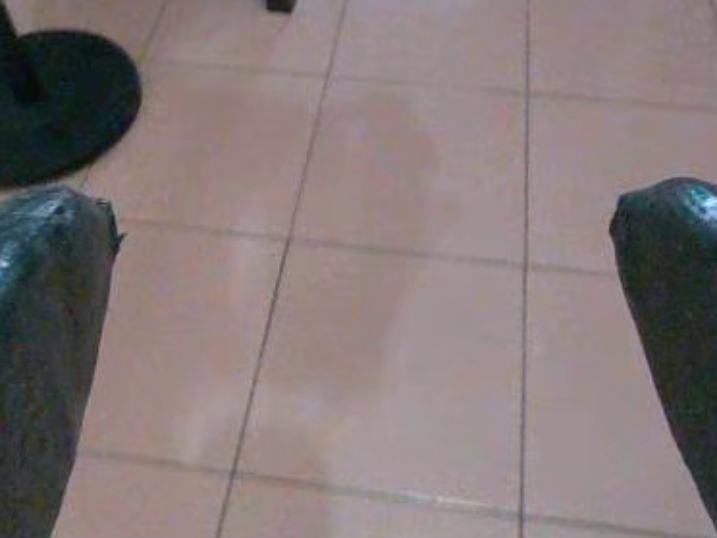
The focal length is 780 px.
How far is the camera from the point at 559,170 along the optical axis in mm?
970

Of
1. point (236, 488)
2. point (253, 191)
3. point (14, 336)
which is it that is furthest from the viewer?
point (253, 191)

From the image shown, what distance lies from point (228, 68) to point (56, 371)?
1044 mm

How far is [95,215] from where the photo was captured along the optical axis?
0.095m

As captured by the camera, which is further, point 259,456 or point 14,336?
point 259,456

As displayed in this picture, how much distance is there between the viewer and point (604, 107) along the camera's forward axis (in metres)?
1.021

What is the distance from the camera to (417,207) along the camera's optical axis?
948 mm

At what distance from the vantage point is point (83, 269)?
9.1 cm

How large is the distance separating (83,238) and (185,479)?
74.9cm

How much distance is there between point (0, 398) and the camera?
0.227 ft

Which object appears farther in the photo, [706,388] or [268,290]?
[268,290]

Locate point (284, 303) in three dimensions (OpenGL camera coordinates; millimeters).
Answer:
(-83, -38, -889)

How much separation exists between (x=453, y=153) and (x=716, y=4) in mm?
492

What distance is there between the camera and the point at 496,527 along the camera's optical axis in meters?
0.764

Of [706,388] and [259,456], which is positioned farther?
[259,456]

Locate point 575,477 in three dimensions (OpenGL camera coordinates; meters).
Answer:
(0.209, -0.199, -0.785)

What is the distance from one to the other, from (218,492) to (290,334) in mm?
177

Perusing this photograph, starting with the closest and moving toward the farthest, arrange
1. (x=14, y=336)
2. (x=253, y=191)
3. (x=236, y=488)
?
(x=14, y=336)
(x=236, y=488)
(x=253, y=191)

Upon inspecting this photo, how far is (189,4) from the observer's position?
114.6 centimetres

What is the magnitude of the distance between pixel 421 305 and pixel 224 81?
42.7 cm

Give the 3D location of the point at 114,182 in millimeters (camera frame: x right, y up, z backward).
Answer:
(-303, 108, -972)

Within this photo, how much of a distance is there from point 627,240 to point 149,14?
1.156 metres

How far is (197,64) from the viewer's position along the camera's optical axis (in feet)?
3.537
